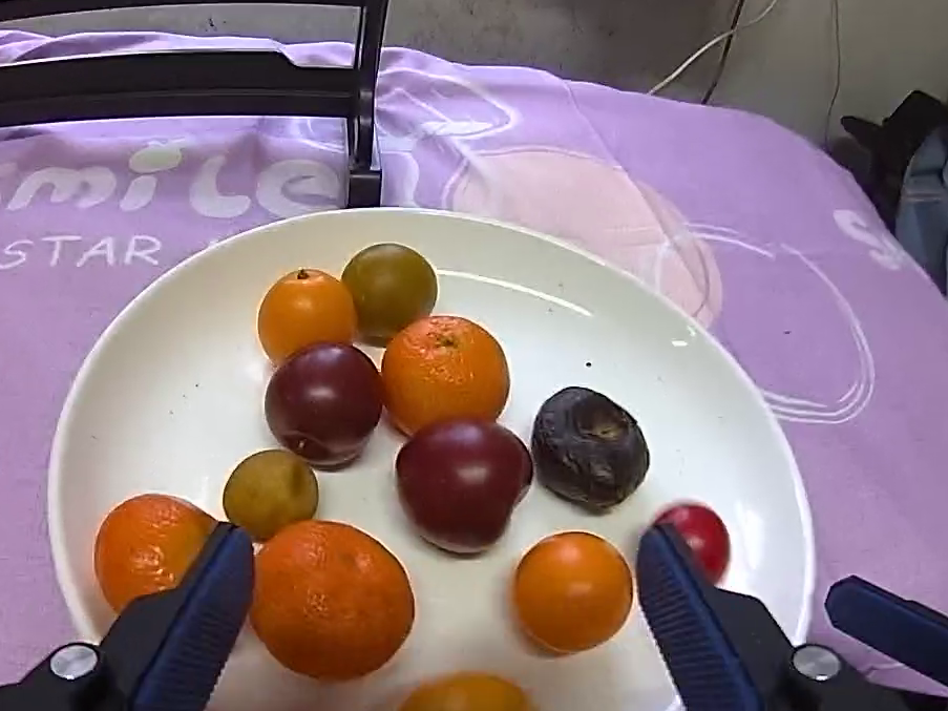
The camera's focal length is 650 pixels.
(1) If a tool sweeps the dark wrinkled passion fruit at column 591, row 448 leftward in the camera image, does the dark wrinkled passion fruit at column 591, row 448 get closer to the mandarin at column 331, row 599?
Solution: Yes
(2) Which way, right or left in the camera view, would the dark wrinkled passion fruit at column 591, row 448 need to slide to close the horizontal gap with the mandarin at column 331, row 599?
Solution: Left
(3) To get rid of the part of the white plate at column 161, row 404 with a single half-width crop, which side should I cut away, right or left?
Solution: Left
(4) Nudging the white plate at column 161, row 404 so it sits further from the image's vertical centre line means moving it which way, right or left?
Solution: Left
